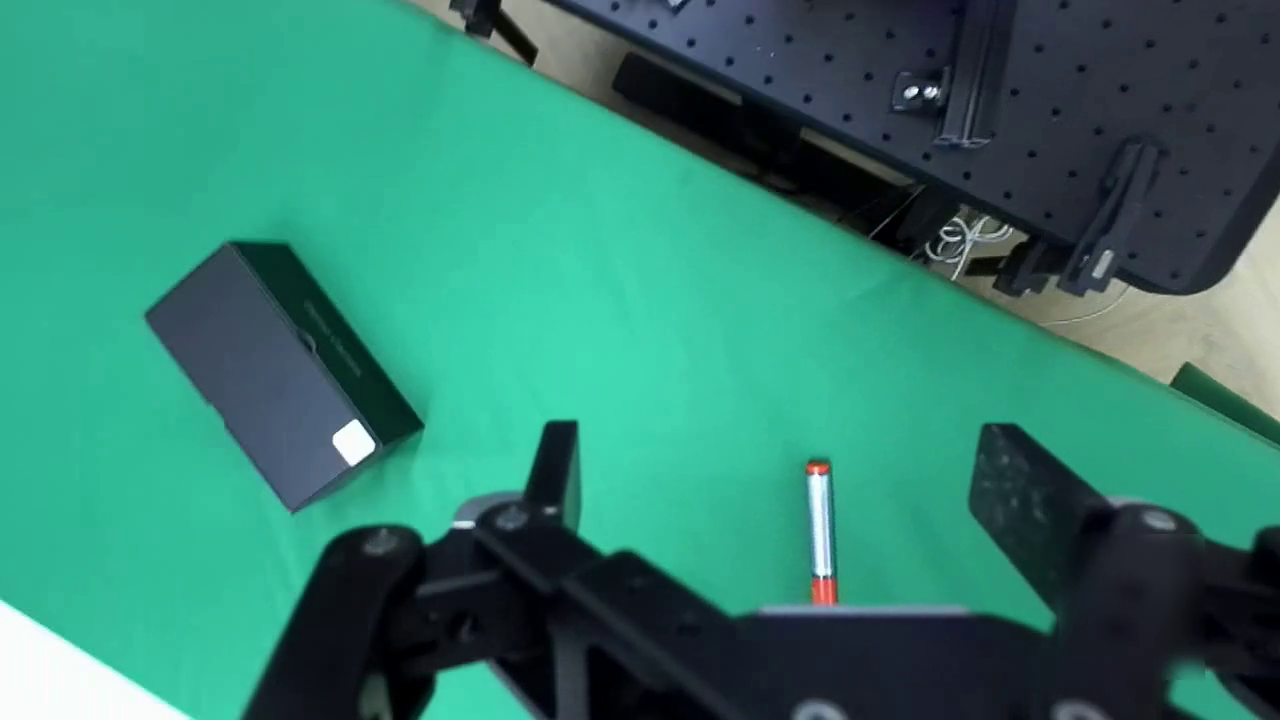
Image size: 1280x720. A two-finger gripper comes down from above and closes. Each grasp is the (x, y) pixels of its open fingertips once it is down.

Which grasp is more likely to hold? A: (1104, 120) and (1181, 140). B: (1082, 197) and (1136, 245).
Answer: B

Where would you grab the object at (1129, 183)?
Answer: [[1077, 208], [1141, 230]]

